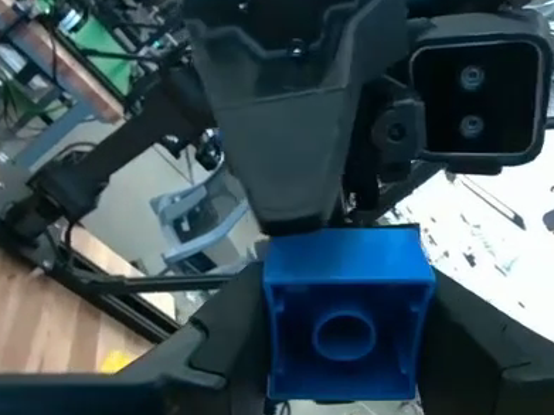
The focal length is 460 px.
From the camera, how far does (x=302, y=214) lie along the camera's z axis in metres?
0.101

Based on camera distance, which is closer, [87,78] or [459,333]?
[459,333]

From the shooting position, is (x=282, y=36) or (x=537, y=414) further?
(x=282, y=36)

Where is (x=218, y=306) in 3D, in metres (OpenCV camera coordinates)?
(-0.010, 0.017, 0.081)

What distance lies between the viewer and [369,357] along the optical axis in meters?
0.097

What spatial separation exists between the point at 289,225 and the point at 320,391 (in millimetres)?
37

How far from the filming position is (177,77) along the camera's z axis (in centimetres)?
51.0

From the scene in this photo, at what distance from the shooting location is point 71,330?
667 millimetres

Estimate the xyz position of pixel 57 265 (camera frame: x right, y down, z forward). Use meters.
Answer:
(-0.331, 0.088, 0.705)

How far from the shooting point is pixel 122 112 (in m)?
1.643

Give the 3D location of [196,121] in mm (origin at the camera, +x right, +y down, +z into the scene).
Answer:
(-92, -99, 528)

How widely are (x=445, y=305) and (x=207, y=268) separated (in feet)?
7.320

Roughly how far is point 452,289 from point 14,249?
700 millimetres

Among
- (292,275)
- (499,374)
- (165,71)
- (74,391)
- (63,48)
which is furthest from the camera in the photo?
(63,48)

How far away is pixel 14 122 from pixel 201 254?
49.11 inches

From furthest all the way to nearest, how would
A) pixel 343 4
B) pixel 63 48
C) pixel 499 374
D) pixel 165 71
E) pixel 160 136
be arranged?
pixel 63 48 > pixel 160 136 > pixel 165 71 > pixel 343 4 > pixel 499 374

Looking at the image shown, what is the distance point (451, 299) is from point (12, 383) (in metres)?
0.071

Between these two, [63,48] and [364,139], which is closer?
[364,139]

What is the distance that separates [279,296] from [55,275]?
709 mm

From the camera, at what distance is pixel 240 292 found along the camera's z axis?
3.47 inches

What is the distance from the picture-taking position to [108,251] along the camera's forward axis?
89.7cm

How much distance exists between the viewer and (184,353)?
6.5 cm

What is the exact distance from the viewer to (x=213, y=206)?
2.363 meters
